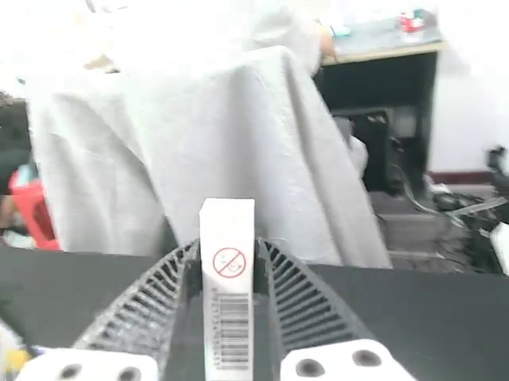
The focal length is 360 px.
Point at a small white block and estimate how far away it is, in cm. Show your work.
Position in the image: (228, 230)
Edge pixels: (203, 289), (253, 289)
Apparent span = 253 - 203 = 50 px
Physical span ≈ 1.7 cm
Distance from the camera = focal length × physical span / apparent span = 360 × 1.7 / 50 = 12.2 cm
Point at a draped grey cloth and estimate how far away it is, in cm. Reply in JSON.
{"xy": [200, 135], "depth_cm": 52.2}
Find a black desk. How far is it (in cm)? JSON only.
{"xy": [445, 318], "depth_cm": 35.0}
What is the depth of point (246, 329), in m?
0.129
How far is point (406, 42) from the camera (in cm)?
120.7
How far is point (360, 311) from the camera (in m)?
0.376
